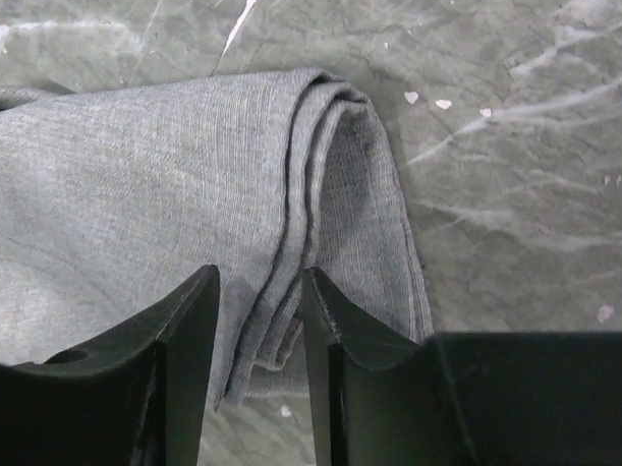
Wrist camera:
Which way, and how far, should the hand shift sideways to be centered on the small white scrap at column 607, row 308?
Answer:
right: 111mm
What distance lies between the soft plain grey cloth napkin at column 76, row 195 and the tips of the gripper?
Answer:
95mm
